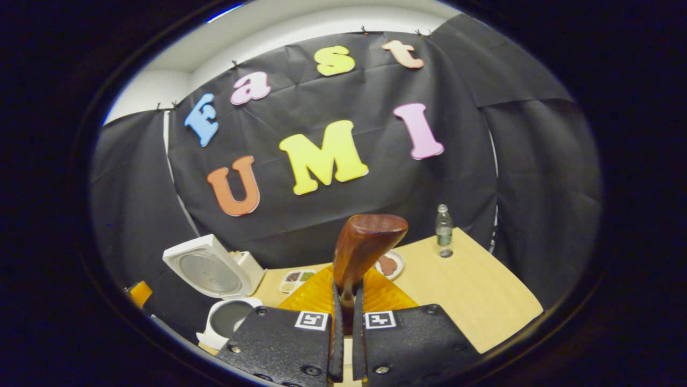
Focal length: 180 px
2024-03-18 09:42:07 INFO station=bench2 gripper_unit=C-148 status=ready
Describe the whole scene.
A black gripper with two square printed markers holds a brown wooden object above a light wooden table. A clear bottle stands on the right, and a white appliance with its lid open is on the left. Behind them, a black curtain carries big coloured letters spelling "Fast UMI".
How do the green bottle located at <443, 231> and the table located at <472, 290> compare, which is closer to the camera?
the table
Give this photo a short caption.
Gripper holding a wooden handle
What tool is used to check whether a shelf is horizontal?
A spirit level
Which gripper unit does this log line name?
C-148
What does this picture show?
A fisheye view of a black gripper holding a dark wooden object over a table, with colourful letters on a black cloth behind it.
